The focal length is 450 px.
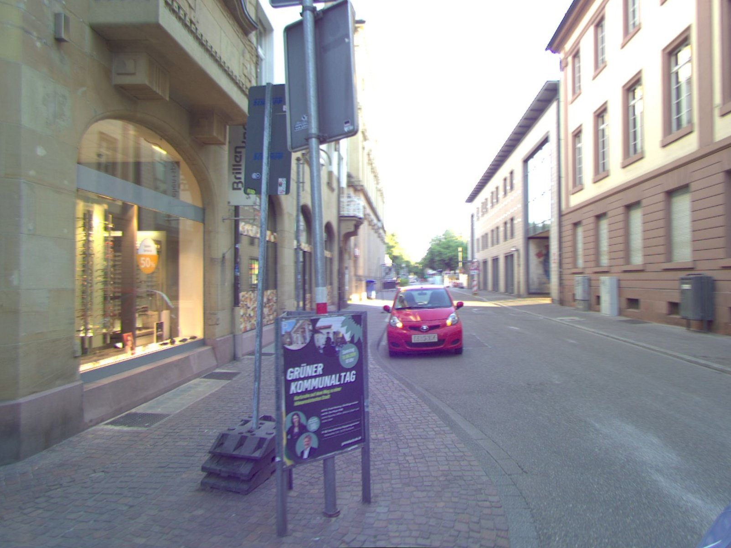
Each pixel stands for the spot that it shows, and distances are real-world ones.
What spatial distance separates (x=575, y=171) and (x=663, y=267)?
29.8 ft

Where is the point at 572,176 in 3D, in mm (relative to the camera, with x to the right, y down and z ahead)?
(10338, -4665, 22057)

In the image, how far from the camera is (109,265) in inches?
271

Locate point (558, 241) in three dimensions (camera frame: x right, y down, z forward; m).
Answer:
(10.57, -1.70, 24.34)

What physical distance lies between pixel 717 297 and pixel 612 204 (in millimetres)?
6955

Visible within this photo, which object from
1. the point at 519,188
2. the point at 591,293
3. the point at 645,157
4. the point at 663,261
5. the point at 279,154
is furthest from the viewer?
the point at 519,188

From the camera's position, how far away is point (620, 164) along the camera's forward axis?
667 inches

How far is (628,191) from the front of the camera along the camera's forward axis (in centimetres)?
1620

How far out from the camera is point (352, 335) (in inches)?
469

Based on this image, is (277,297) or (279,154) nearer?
(279,154)

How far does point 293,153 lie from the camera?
347 cm

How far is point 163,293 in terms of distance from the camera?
8256 mm

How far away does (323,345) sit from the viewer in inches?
392

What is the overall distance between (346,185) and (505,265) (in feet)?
66.2

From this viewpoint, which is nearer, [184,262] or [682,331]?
[184,262]

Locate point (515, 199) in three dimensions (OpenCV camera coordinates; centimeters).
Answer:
(1155, -552, 3422)

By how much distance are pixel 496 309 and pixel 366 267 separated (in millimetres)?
13059

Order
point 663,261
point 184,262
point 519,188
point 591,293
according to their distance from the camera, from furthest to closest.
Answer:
point 519,188
point 591,293
point 663,261
point 184,262

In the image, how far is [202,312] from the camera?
301 inches

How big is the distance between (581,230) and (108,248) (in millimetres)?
20868

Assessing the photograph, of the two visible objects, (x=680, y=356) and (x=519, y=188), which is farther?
(x=519, y=188)

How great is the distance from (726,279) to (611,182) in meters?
7.44

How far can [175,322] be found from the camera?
7988 millimetres
